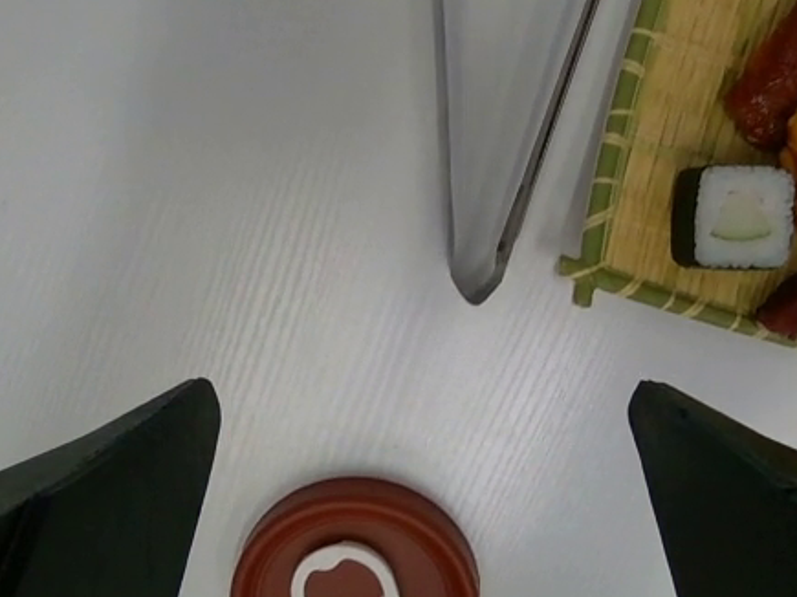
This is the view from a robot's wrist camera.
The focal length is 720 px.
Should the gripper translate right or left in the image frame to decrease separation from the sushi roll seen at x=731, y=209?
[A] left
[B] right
[B]
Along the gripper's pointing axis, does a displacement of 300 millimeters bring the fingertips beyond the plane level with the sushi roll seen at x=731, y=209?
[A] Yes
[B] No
[A]
